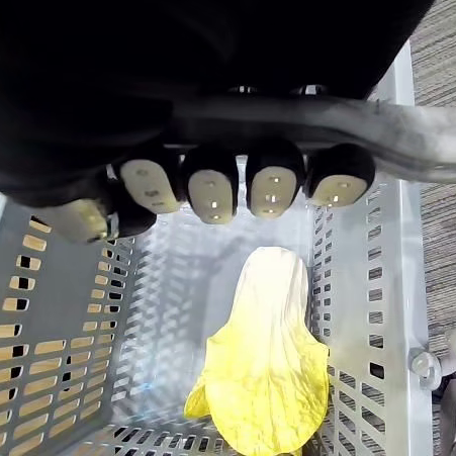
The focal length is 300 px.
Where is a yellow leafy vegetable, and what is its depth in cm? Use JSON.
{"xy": [261, 385], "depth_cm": 25.9}
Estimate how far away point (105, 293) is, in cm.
30.9
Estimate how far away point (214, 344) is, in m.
0.29
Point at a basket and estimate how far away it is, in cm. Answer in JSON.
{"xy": [75, 357], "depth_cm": 26.2}
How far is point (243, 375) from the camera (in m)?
0.27
